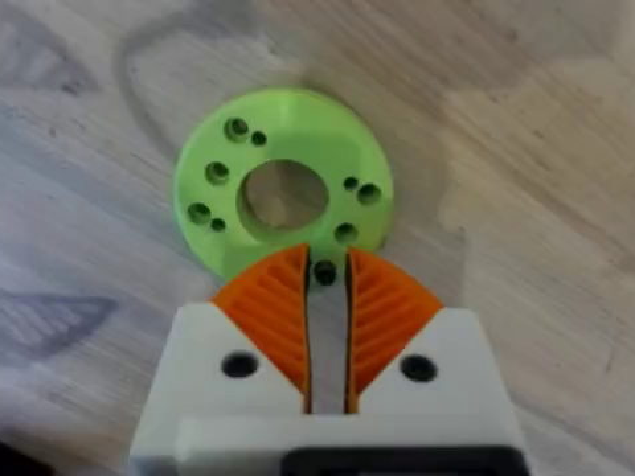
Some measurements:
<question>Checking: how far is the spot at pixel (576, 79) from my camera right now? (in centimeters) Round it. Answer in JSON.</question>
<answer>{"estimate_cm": 20}</answer>
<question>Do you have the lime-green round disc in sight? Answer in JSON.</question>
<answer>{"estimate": true}</answer>
